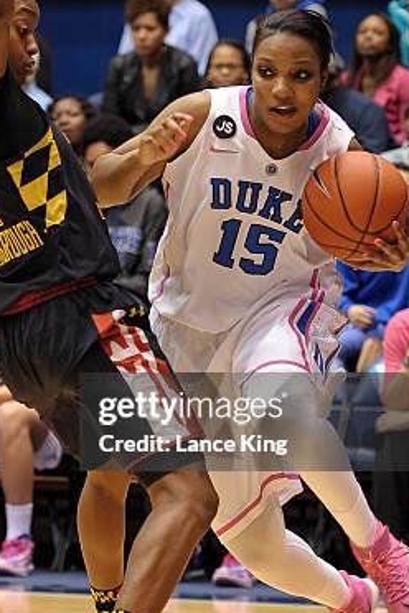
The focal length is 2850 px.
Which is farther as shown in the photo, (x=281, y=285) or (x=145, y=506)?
(x=145, y=506)

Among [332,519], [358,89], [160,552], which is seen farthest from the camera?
[358,89]

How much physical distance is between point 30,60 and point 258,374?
3.51 ft

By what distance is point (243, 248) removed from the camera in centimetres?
741

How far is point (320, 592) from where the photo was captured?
24.5 feet

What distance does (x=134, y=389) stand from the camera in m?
6.61

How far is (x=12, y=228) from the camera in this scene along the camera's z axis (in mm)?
6655

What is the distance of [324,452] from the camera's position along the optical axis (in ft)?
23.2

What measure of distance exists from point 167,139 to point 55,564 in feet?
19.1

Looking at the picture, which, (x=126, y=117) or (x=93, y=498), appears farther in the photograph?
(x=126, y=117)

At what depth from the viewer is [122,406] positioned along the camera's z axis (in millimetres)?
6522

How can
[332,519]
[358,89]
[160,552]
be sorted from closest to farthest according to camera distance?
[160,552]
[332,519]
[358,89]

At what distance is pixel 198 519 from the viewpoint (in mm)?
6621

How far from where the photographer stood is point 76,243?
22.1ft

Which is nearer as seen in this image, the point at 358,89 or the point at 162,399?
the point at 162,399

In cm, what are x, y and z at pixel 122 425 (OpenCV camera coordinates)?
(-19, 27, 649)

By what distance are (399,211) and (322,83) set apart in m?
0.41

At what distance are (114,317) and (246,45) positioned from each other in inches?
401

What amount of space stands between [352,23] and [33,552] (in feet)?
19.2

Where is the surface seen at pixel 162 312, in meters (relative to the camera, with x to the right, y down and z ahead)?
(-0.11, 0.02, 7.62)

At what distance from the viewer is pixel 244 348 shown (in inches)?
292

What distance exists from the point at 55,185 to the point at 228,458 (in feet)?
3.07

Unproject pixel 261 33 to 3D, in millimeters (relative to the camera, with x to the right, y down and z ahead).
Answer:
(145, -694, 7230)
